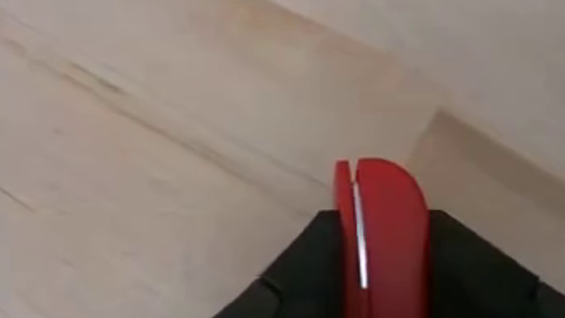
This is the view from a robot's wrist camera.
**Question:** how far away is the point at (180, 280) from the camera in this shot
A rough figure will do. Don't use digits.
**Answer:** Nine centimetres

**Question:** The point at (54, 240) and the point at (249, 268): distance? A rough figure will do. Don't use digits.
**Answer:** Three centimetres

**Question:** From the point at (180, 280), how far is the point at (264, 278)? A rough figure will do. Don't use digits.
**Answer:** Two centimetres

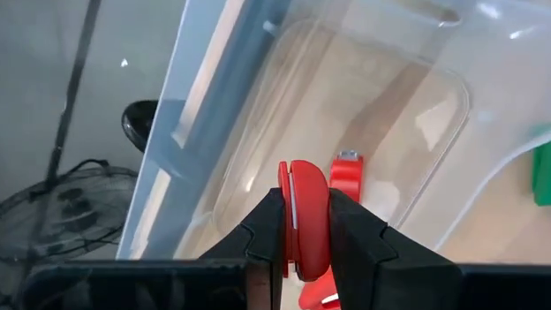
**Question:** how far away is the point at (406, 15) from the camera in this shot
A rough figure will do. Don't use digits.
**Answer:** Sixteen centimetres

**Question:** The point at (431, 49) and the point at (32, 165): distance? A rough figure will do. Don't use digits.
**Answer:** Two hundred thirty centimetres

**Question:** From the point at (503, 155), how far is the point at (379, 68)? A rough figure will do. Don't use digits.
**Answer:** Eight centimetres

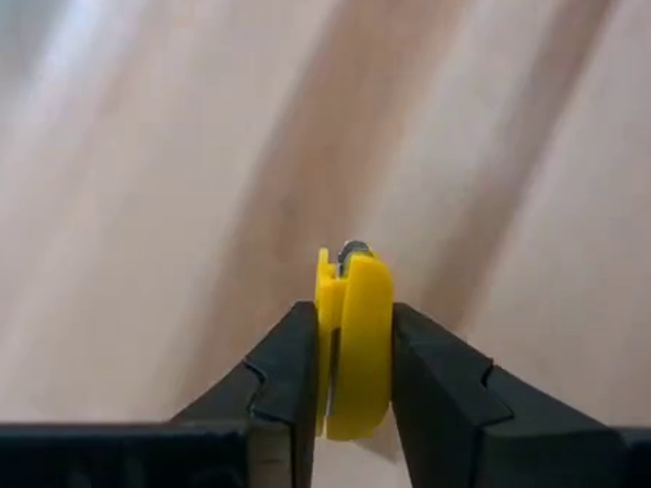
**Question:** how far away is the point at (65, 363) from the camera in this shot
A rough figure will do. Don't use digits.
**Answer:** Seventeen centimetres

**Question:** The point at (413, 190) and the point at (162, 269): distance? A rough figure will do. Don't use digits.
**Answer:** Nine centimetres

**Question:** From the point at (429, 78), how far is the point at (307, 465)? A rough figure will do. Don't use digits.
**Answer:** Fourteen centimetres

